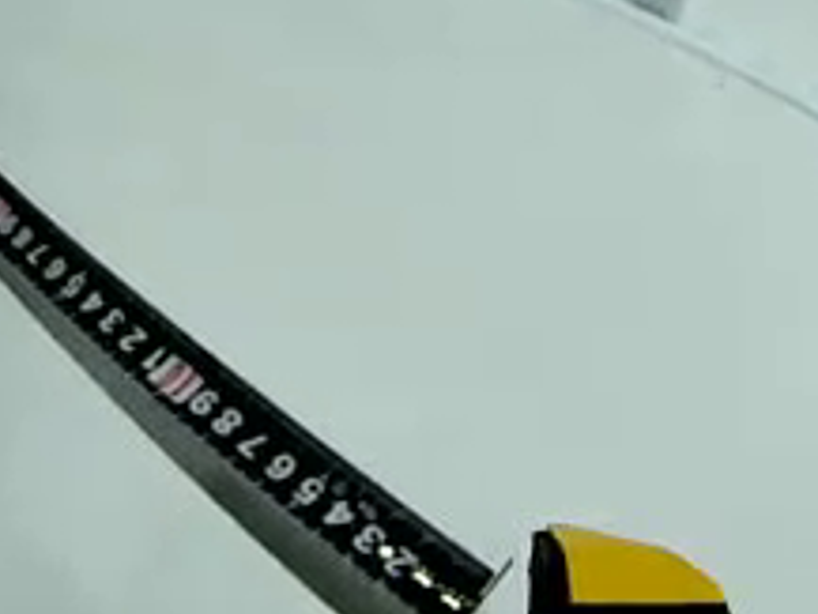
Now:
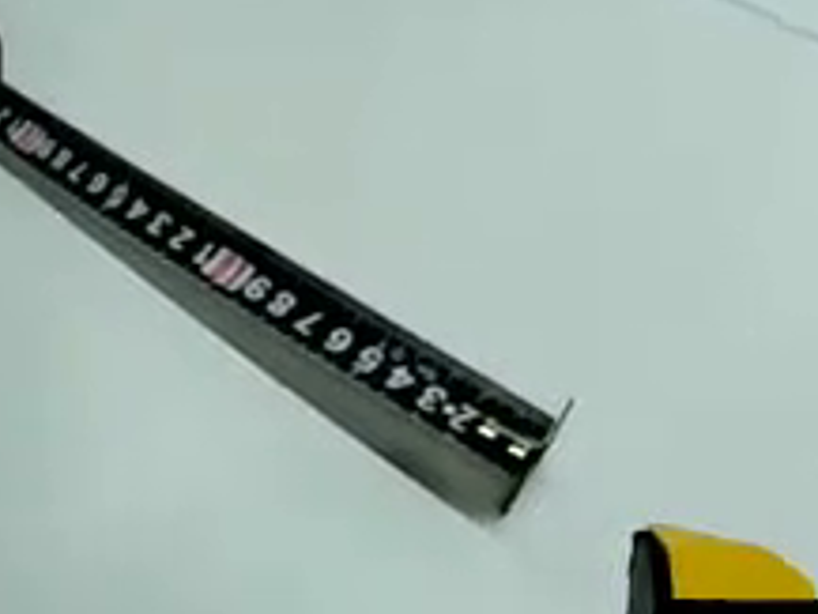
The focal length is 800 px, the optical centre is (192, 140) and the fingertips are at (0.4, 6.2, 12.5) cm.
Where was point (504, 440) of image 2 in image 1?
[438, 590]
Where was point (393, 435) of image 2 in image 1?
[326, 572]
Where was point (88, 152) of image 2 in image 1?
[49, 234]
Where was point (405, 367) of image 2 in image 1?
[345, 502]
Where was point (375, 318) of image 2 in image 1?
[320, 447]
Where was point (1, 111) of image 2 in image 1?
out of view
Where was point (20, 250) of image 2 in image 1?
out of view
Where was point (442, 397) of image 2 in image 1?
[380, 538]
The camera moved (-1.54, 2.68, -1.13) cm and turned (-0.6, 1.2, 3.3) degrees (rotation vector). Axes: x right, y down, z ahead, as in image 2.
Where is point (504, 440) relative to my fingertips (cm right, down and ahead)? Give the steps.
Same point in image 1: (438, 590)
Lens distortion: too large to triangulate
Depth ≈ 16.9 cm
Right of the camera ≈ 7.4 cm
Down from the camera ≈ 7.1 cm
From the fingertips = (right, down, depth) − fingertips = (7.4, 7.1, 16.9) − (0.4, 6.2, 12.5) = (7.0, 0.9, 4.4) cm
Between the fingers? no
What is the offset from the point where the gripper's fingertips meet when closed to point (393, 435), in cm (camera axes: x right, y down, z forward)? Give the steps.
Same point in image 1: (326, 572)
Lens distortion: too large to triangulate
Depth ≈ 18.3 cm
Right of the camera ≈ 4.9 cm
Down from the camera ≈ 7.2 cm
From the fingertips = (right, down, depth) − fingertips = (4.9, 7.2, 18.3) − (0.4, 6.2, 12.5) = (4.5, 1.0, 5.8) cm
Between the fingers? no
